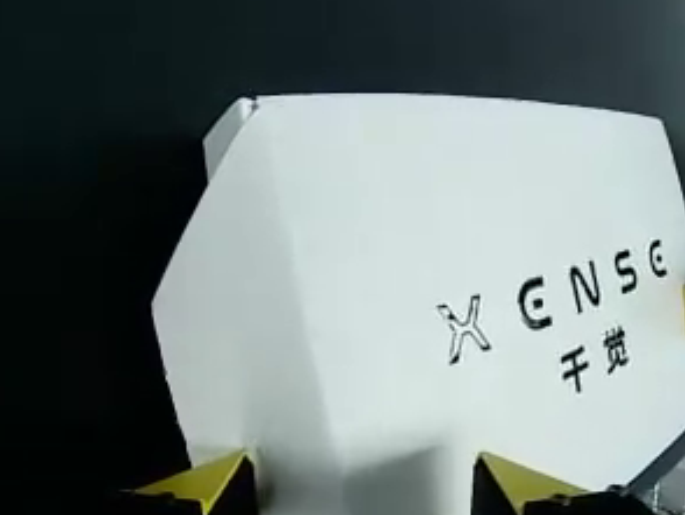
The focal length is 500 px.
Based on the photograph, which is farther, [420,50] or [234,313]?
[420,50]

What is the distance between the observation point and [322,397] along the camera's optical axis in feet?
0.326

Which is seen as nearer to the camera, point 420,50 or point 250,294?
point 250,294

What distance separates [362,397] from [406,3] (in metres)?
0.153

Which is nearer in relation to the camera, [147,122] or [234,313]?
[234,313]

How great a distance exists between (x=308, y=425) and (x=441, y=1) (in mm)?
173

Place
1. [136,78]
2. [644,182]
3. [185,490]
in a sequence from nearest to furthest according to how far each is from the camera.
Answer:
1. [185,490]
2. [136,78]
3. [644,182]

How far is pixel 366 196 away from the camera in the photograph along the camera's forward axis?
0.355 ft

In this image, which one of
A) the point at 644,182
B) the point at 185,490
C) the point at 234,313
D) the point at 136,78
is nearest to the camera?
the point at 185,490

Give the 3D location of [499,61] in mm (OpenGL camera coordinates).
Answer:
(68, 87, -197)

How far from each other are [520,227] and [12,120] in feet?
0.495

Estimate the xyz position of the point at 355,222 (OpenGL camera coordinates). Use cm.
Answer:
(0.3, 0.8, -10.6)

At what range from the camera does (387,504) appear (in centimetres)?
10.3

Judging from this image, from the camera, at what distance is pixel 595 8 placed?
23.5cm

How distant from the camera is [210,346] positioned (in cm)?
11.9

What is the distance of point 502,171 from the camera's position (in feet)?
0.425

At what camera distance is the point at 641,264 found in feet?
0.535

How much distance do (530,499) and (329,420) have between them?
0.148 feet

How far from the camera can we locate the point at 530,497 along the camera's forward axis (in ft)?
0.282

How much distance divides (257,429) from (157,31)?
0.400 ft

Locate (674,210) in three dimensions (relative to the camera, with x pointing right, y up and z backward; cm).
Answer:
(14.8, 2.3, -18.4)

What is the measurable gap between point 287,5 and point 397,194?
92mm

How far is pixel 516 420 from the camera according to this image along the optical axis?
12.4 centimetres
